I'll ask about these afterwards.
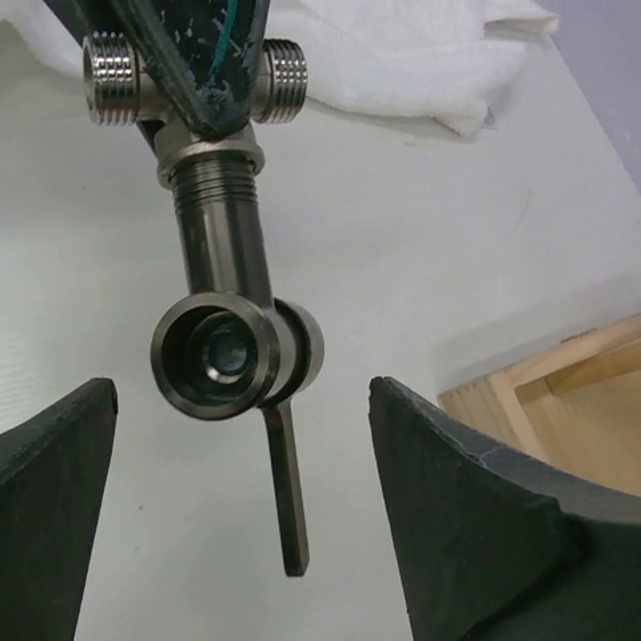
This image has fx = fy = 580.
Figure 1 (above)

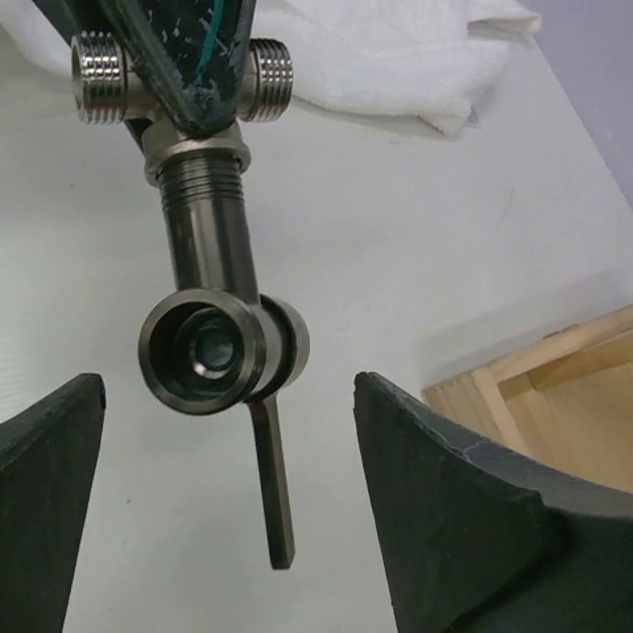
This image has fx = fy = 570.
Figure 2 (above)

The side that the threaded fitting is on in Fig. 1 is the left.
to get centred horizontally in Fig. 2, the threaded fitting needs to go right.
